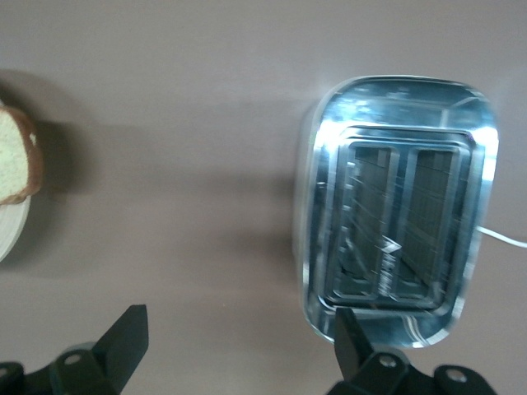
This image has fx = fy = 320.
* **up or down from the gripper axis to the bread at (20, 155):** Up.
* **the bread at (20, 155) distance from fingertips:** 0.413 meters.
